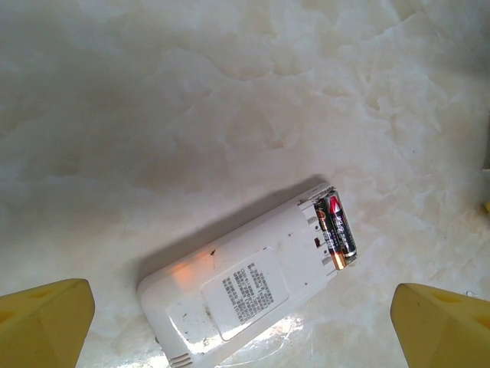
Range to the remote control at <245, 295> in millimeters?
150 mm

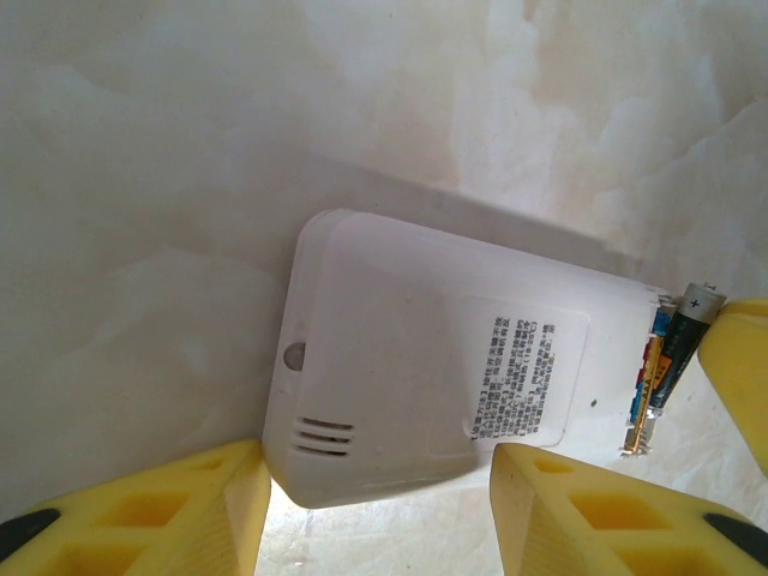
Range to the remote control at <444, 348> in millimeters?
88 mm

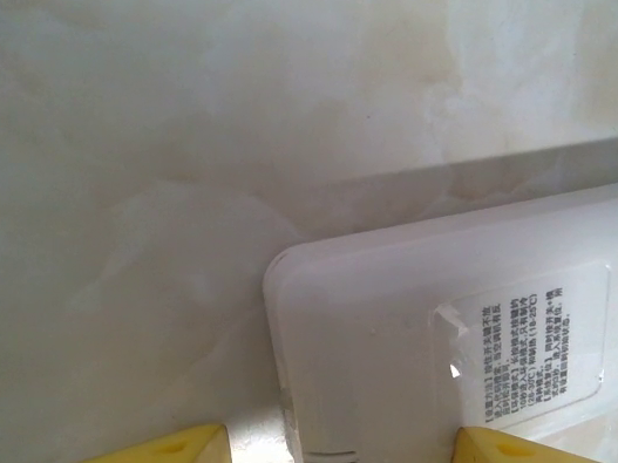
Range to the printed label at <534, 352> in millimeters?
92 mm

